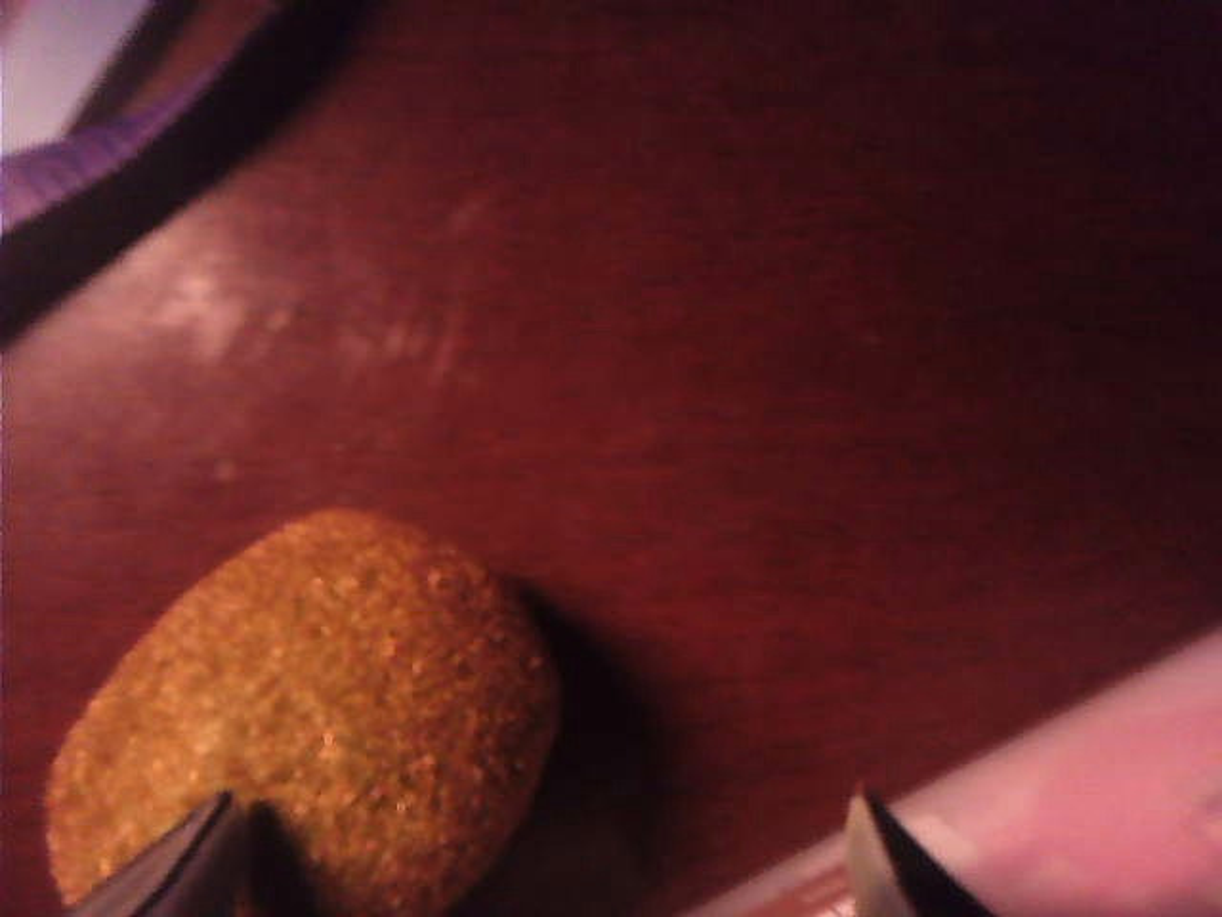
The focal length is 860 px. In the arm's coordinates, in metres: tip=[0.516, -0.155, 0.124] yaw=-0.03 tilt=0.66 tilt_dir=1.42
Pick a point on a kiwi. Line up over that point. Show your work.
Kiwi: at (314, 709)
Going straight down, the gripper lands at: (541, 763)
Gap right in the image ≈ -0.028 m
Gap up in the image ≈ 0.008 m
Image right, in the arm's axes = (cos(yaw), sin(yaw)) = (cos(-0.03), sin(-0.03)) = (1.000, -0.030)
Image up, in the arm's axes = (-sin(yaw), cos(yaw)) = (0.030, 1.000)
Move = gap right × image right + gap up × image up = -0.028 × (1.000, -0.030) + 0.008 × (0.030, 1.000) = (-0.028, 0.009) m
New position = tip + move = (0.516, -0.155) + (-0.028, 0.009) = (0.488, -0.146) m
Length of the move = √((-0.028)² + 0.009²) = 0.029 m
Already lined up (within 0.02 m)? 0.029 ≥ 0.02, so no
